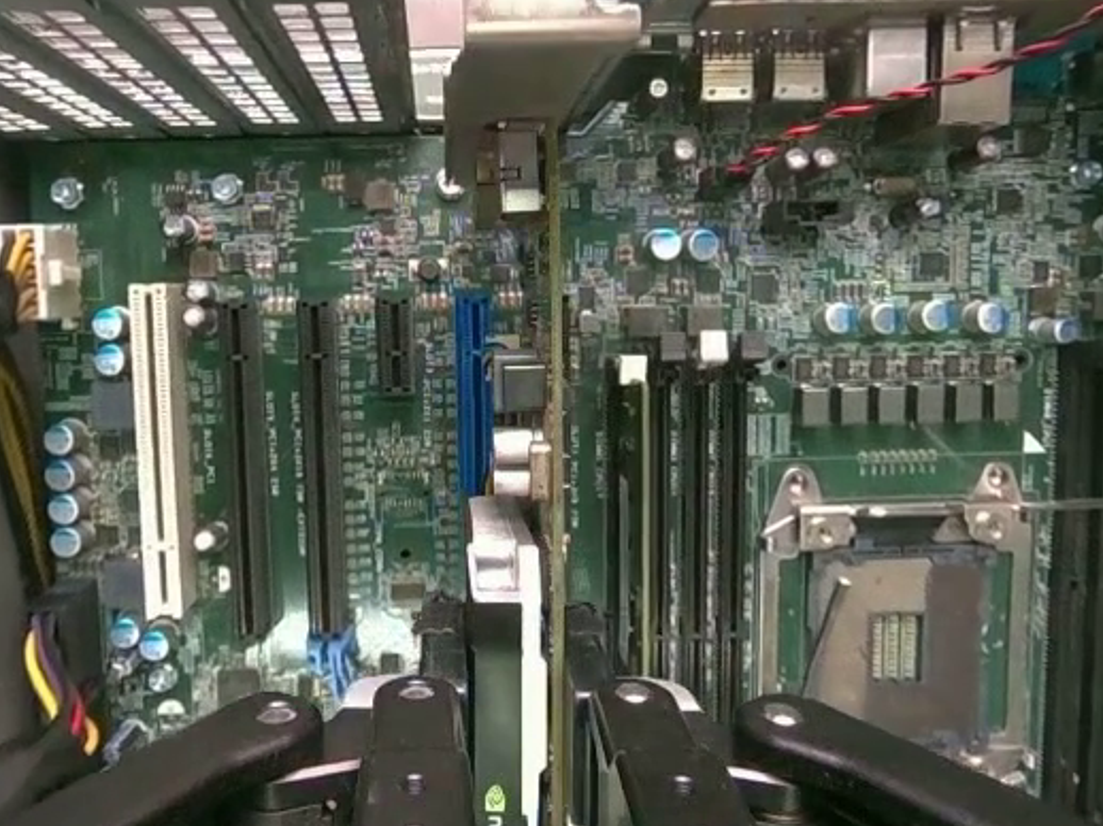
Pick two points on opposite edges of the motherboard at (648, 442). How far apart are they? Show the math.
Actual size: about 27.3 cm
Endpoints: (50, 442), (1052, 442)
Size in pixels = 1052 - 50 = 1002 px
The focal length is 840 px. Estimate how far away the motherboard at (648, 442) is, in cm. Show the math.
Distance = focal length * actual size / size in pixels = 840 * 27.3 / 1002 = 22.9 cm
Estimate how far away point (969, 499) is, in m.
0.231
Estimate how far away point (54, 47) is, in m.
0.144
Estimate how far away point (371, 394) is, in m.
0.227
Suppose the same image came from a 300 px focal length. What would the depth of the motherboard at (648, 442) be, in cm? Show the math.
Distance = focal length * actual size / size in pixels = 300 * 27.3 / 1002 = 8.2 cm
